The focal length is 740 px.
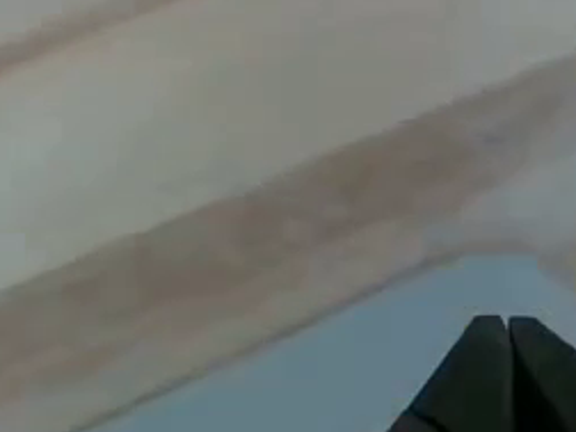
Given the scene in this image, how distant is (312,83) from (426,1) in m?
0.03

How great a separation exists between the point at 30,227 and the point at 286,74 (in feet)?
0.21

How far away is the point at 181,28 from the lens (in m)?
0.16

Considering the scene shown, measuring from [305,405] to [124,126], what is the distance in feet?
0.27

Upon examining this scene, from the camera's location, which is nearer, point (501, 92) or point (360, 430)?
point (501, 92)

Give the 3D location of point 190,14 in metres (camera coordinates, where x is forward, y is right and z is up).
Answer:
(0.158, -0.019, 0.041)

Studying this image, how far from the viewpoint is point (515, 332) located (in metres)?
0.10

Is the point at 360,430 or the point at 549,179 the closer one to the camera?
the point at 549,179

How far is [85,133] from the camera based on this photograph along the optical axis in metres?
0.17

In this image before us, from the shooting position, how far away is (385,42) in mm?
161

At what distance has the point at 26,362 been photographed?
187mm

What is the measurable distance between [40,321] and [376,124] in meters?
0.09

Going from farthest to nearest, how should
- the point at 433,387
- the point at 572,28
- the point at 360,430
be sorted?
the point at 360,430 → the point at 572,28 → the point at 433,387

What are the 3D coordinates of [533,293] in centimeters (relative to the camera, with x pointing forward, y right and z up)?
(18.6, 6.4, -2.0)

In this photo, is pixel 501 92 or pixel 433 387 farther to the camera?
pixel 501 92

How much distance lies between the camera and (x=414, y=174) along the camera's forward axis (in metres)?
0.17

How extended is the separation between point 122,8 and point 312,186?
0.05 m

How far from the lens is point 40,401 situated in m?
0.19

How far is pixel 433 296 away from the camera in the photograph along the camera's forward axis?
185 mm

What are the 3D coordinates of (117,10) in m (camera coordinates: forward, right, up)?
(0.158, -0.033, 0.041)

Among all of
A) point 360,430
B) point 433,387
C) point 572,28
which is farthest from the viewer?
point 360,430

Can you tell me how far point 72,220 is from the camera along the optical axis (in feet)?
0.57

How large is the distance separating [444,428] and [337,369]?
0.12 m
